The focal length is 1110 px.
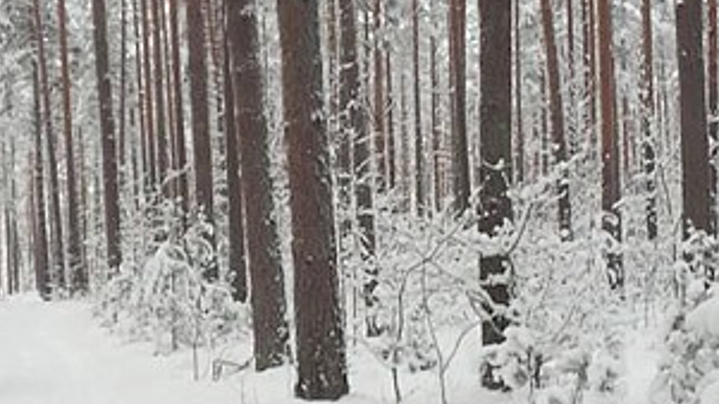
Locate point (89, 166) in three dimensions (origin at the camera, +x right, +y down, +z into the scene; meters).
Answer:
(-13.97, -1.85, 57.43)

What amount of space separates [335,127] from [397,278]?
763 centimetres

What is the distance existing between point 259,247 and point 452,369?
7.18 feet

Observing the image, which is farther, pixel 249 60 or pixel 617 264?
pixel 617 264

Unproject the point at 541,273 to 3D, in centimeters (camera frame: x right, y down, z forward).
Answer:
(146, 58, 901)

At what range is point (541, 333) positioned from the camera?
857 cm

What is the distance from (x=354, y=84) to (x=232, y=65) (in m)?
5.04

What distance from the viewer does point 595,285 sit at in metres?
9.34

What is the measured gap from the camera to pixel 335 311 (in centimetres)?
924

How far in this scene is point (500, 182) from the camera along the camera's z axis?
9.09 meters

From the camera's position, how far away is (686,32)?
12.2 m

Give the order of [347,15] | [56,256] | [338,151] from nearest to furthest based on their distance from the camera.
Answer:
1. [347,15]
2. [338,151]
3. [56,256]

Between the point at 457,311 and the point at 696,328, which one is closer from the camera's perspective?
the point at 696,328

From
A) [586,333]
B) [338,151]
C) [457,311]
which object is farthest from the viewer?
[338,151]

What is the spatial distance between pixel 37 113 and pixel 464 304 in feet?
81.4

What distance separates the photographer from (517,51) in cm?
2950

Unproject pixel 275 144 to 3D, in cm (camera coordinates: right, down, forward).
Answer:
(-187, -128, 2489)

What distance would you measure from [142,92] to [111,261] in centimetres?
942

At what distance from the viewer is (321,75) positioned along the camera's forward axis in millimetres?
9360

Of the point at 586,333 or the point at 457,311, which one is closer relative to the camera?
the point at 586,333

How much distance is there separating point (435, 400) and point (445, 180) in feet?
122

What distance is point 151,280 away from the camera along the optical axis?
14888 millimetres

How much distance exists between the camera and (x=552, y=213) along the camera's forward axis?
11115 millimetres
